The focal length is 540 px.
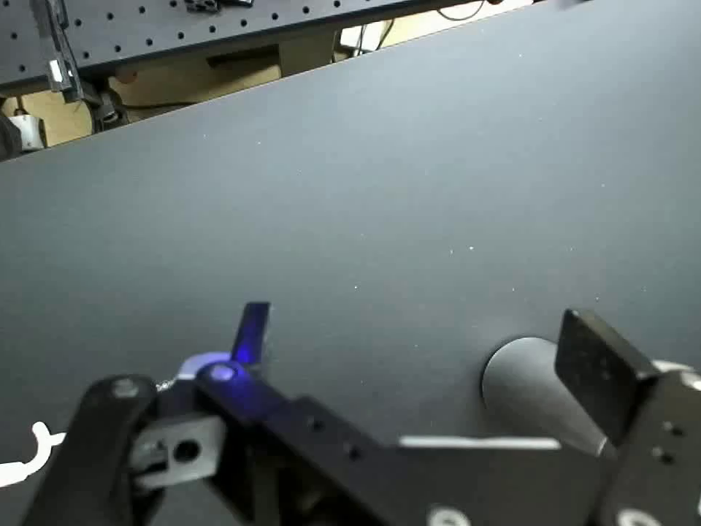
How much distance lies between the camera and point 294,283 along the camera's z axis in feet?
1.722

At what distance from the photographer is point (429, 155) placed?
1.739 feet

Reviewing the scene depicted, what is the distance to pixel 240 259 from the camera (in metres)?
0.517

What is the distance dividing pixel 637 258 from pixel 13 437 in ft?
2.123

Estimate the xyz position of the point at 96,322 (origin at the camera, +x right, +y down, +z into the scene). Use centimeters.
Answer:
(-24.7, 5.8, 50.6)

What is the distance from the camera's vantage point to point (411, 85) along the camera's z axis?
523 mm

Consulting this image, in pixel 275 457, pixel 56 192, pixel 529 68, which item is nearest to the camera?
pixel 275 457

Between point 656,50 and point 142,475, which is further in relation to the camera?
point 656,50

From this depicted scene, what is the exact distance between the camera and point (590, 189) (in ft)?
1.805

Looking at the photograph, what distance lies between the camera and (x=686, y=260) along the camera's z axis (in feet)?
1.862

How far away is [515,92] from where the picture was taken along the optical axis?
53.5 centimetres

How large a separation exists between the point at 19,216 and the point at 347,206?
1.030 feet

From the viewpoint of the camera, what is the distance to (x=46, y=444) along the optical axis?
0.506 metres

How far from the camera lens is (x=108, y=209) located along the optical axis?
500 mm

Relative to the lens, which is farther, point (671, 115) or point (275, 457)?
point (671, 115)

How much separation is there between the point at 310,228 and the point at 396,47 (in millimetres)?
191

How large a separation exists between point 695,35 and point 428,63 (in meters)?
0.266

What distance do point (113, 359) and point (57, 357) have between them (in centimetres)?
5.4

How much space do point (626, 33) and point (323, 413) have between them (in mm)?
582

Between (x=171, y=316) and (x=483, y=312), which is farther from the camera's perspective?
(x=483, y=312)

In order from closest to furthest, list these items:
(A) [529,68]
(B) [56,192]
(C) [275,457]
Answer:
(C) [275,457], (B) [56,192], (A) [529,68]

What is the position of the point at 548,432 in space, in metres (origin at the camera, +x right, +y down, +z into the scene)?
(0.152, 0.130, 0.422)

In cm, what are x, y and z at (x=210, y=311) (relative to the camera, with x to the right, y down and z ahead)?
(-13.8, 4.8, 51.8)
